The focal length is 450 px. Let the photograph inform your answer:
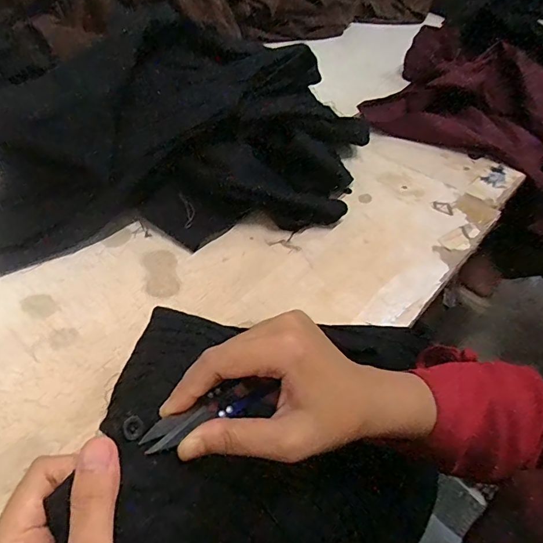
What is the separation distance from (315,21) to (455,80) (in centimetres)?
41.4

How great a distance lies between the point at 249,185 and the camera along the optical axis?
0.57 metres

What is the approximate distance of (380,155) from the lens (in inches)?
27.43

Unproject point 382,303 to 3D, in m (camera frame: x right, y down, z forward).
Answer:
(0.123, 0.035, 0.499)

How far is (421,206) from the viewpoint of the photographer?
2.014 ft

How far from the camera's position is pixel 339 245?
563 mm

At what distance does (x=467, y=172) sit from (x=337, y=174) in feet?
0.73

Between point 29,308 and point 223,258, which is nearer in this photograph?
point 29,308

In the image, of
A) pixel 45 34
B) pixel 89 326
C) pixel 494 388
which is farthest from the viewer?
pixel 45 34

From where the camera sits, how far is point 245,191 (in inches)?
22.28

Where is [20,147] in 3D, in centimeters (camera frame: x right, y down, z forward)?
(-30.3, -15.0, 54.6)

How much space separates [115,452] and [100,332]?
0.886 ft

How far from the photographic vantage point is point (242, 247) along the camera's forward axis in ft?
1.80

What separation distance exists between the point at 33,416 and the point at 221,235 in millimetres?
275

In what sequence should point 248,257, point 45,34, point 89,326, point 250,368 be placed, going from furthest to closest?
point 45,34 → point 248,257 → point 89,326 → point 250,368

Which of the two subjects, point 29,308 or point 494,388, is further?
point 29,308

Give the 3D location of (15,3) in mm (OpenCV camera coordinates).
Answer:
(-425, -445, 740)

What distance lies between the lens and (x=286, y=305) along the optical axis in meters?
0.49

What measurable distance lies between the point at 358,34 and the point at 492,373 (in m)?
0.92

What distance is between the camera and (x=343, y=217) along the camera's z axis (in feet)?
1.93

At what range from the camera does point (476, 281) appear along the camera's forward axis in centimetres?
104.2

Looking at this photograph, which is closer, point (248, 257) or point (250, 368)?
point (250, 368)

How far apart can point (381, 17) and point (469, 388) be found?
1.09 m
